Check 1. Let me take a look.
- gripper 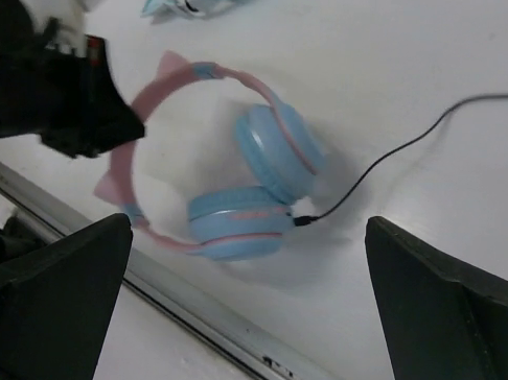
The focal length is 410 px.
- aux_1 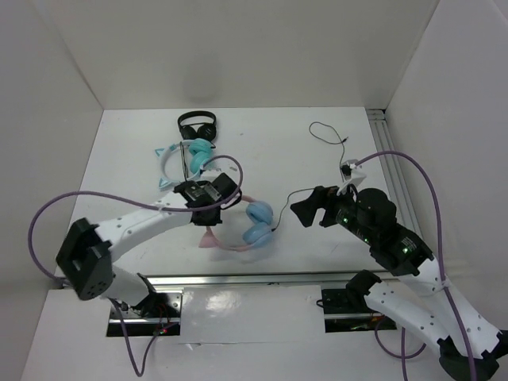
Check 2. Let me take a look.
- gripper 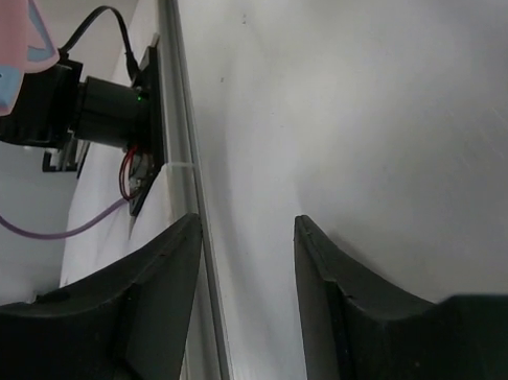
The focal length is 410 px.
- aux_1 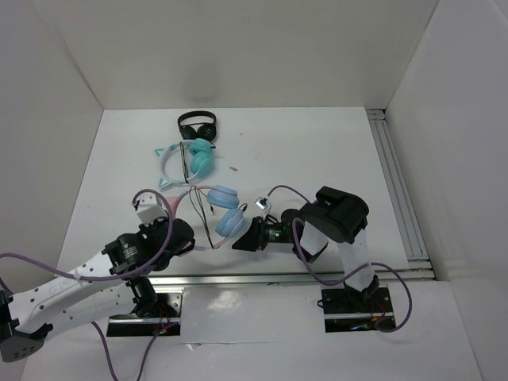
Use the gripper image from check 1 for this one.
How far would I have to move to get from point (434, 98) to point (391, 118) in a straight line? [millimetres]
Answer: about 43mm
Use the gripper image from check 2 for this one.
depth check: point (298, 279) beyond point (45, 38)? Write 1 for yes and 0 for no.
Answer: 0
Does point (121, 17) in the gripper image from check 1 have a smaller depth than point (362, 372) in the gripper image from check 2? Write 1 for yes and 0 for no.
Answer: 0
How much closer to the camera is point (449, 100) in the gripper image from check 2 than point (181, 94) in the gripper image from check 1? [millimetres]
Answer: 433mm
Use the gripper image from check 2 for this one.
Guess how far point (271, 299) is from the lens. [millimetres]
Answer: about 167mm
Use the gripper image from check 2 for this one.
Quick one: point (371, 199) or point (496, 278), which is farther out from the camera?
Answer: point (371, 199)
